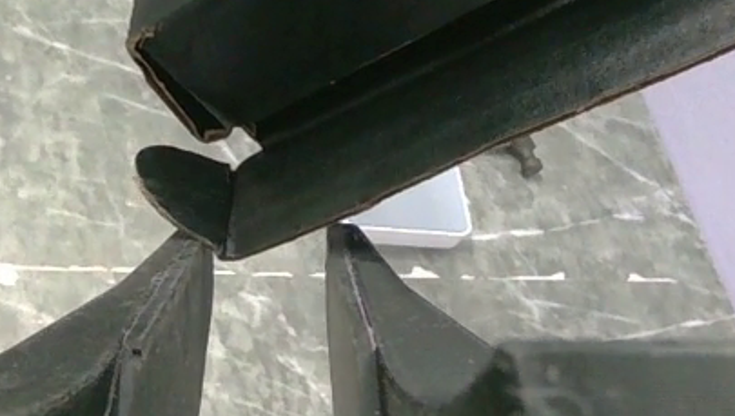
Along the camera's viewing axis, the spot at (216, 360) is 506 millimetres out.
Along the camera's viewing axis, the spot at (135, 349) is 87 millimetres out.
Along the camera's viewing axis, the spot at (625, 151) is 748 millimetres out.
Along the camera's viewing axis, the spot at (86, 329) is 92 millimetres out.
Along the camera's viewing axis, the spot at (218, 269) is 537 millimetres out.
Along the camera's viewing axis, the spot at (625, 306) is 655 millimetres out.
